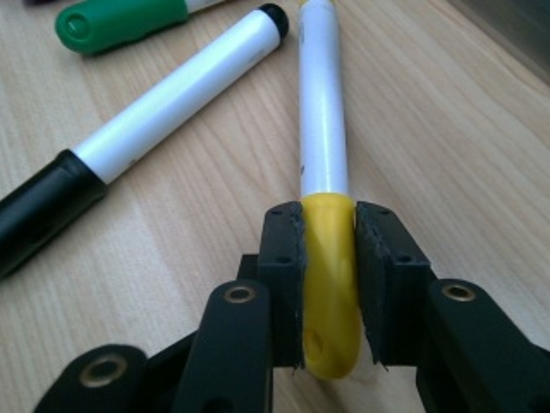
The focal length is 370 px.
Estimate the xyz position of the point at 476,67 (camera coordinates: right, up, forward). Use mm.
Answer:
(79, 54, 141)

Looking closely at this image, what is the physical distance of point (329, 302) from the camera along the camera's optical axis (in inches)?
3.29

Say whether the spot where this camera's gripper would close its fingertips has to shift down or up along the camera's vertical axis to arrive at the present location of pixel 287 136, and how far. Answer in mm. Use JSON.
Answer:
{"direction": "up", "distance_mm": 31}

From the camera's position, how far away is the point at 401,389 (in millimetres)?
100

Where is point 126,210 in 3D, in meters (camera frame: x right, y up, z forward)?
(-0.048, -0.001, 0.124)

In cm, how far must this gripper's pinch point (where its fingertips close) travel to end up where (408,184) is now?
3.5

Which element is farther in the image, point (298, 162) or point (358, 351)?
point (298, 162)

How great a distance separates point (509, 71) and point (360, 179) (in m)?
0.078

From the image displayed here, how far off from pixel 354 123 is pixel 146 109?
2.80 inches

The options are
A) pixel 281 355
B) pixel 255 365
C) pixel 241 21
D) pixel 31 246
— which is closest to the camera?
pixel 255 365

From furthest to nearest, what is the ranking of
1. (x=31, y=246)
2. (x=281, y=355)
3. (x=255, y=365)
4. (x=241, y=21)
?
(x=241, y=21), (x=31, y=246), (x=281, y=355), (x=255, y=365)

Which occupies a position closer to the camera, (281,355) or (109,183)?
(281,355)

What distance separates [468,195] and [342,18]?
0.089 meters

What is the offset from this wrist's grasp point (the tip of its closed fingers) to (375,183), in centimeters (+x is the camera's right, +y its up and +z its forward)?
(1.9, 1.4, 1.3)

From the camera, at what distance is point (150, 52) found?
0.150 m

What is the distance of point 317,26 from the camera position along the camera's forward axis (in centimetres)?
12.6

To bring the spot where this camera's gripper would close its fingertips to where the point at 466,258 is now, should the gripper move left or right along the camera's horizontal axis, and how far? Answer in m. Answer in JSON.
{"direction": "right", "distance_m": 0.044}

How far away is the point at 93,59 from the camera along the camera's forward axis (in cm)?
15.0

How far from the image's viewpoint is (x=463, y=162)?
12.6cm

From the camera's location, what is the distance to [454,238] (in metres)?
0.116

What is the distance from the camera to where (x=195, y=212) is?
123mm

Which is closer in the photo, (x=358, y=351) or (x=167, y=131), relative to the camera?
(x=358, y=351)

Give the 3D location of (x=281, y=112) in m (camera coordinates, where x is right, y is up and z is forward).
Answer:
(0.002, 0.034, 0.137)

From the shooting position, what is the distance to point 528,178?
0.123m

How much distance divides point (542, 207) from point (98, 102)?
0.526 feet

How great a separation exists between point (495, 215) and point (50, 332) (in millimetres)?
141

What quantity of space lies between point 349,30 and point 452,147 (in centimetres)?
6.5
